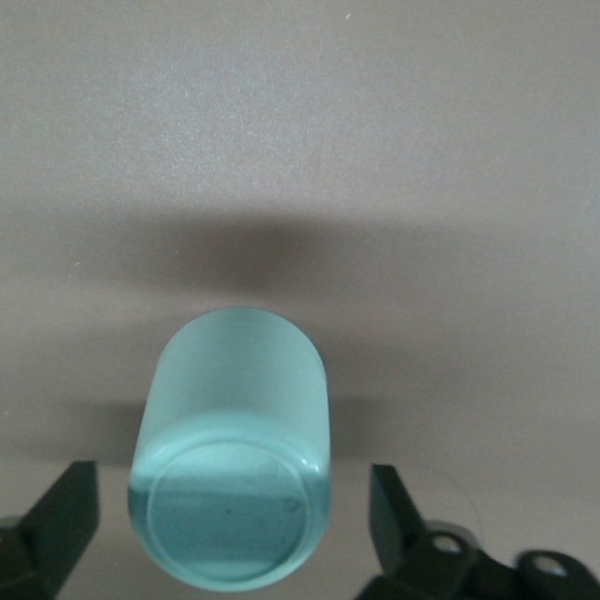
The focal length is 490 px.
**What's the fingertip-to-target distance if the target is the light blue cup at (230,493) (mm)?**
33

